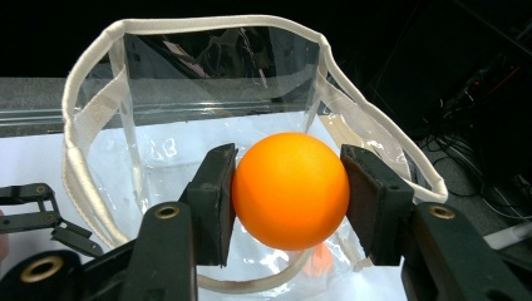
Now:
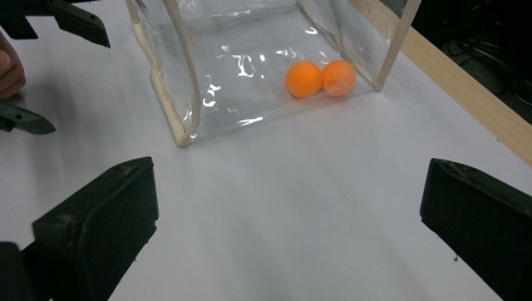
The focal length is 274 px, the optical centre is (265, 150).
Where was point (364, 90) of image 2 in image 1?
[344, 268]
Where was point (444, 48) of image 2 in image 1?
[423, 142]
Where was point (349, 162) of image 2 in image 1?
out of view
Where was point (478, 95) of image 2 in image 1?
hidden
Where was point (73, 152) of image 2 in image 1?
out of view
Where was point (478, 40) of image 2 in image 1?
[453, 139]
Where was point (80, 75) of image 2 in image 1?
hidden
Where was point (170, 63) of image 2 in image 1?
hidden
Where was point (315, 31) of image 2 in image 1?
hidden
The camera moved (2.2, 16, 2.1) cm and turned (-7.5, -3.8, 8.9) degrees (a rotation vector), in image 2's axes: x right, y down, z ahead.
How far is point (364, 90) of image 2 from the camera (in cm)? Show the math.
Match in image 1: (344, 268)
Lens distortion: small
With the camera's turn undone = (344, 268) rotated by (7.5, 3.8, -8.9) degrees = (375, 215)
Parallax in y = 215 − 90 = 125 px
Pixels from centre = 215 − 150 = 65 px
Depth = (focal length × move down − pixels from centre × move ahead) ÷ parallax = (274 × 16 − 65 × 2.1) ÷ 125 = (4384 − 136.5) ÷ 125 = 4247.5 ÷ 125 = 34.0 cm
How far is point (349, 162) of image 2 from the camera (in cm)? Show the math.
Match in image 1: out of view, so can't triangulate
Depth by eye ≈ 27.4 cm
